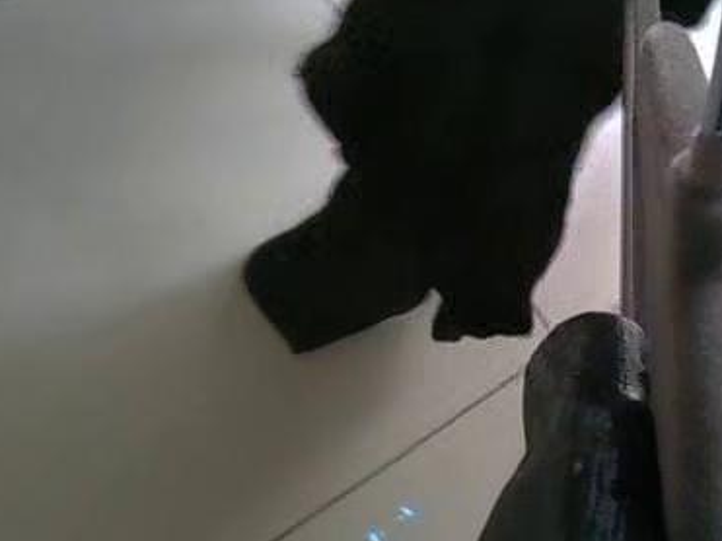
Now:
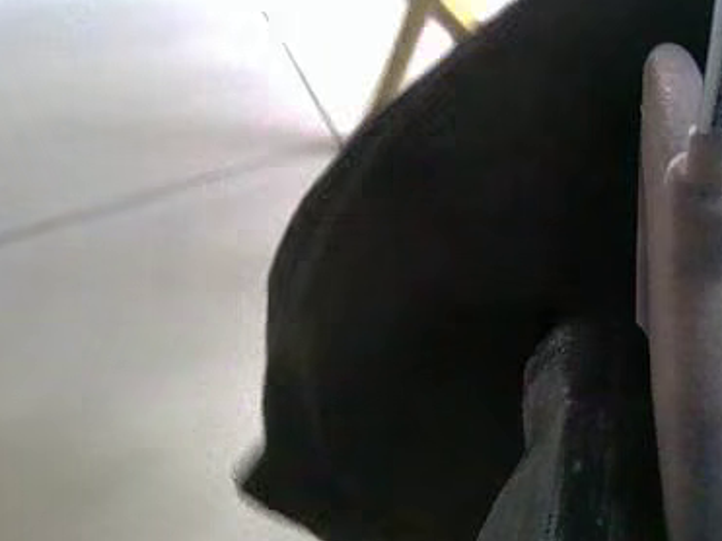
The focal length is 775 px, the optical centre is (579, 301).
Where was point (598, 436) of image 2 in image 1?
on the gripper
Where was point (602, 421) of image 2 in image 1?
on the gripper
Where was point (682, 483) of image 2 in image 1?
on the gripper
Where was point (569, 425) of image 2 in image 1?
on the gripper
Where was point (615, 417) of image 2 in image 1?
on the gripper
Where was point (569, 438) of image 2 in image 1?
on the gripper
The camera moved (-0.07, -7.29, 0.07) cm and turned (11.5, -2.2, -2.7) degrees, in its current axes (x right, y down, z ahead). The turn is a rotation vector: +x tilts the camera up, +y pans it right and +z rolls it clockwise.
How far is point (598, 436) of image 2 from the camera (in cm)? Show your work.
In image 1: it moves with the camera, so can't triangulate
Estimated depth: about 6.5 cm
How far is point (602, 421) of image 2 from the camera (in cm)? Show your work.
In image 1: it moves with the camera, so can't triangulate
Estimated depth: about 6.6 cm
